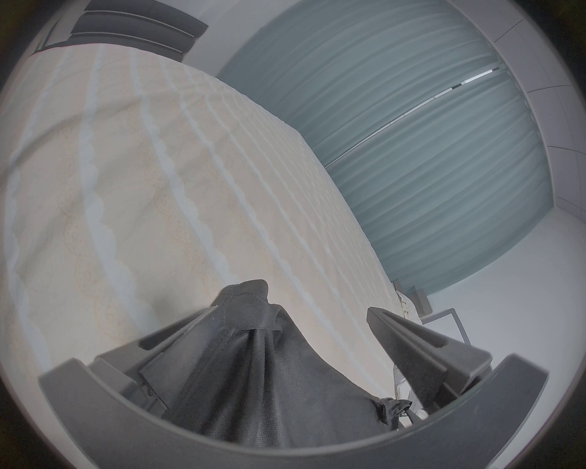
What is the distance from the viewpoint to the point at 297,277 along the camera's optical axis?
0.207m

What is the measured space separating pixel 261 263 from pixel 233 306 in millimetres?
61

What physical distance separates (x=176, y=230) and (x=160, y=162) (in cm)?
7.7

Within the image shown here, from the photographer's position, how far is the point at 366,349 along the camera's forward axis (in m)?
0.262

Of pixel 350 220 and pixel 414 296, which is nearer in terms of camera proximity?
pixel 350 220

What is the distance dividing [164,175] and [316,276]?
0.237 meters

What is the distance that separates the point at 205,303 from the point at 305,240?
197mm

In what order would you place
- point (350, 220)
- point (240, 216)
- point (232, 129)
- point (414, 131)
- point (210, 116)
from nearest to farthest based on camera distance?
1. point (240, 216)
2. point (210, 116)
3. point (232, 129)
4. point (350, 220)
5. point (414, 131)

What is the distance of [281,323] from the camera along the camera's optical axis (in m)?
0.141

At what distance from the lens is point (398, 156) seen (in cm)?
101.9

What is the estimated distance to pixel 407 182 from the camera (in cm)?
105.8

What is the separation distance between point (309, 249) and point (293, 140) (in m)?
0.612

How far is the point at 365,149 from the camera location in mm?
1088

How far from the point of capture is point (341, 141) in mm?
1126

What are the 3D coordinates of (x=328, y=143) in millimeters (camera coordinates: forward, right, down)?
(1163, 294, -730)

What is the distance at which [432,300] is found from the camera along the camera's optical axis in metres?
1.230

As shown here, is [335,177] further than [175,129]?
Yes

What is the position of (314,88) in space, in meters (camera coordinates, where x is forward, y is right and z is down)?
(1.017, 0.182, -1.211)

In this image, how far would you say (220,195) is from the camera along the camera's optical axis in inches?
6.67

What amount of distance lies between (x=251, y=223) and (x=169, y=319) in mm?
133

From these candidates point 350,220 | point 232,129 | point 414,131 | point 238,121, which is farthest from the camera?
point 414,131

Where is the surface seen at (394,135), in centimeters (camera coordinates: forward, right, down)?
(96.9, 78.3, -75.8)

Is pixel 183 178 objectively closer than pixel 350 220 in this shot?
Yes
